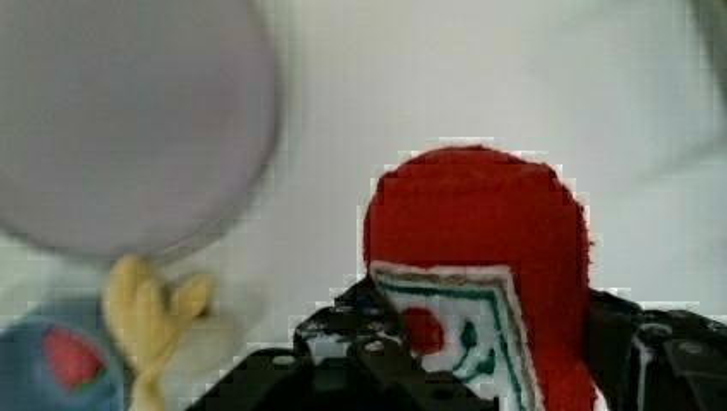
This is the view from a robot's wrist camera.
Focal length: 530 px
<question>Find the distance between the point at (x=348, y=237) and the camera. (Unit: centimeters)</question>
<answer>The depth is 34.1cm.</answer>
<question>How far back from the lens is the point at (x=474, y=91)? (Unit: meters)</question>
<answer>Looks like 0.362m.</answer>
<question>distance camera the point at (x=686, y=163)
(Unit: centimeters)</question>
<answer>The depth is 35.6cm.</answer>
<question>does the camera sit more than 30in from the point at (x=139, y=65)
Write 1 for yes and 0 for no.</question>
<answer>0</answer>
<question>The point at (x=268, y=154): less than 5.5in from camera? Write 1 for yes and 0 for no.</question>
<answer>0</answer>
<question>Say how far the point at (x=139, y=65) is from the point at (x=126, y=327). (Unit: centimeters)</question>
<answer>Around 16.8cm, point to point.</answer>
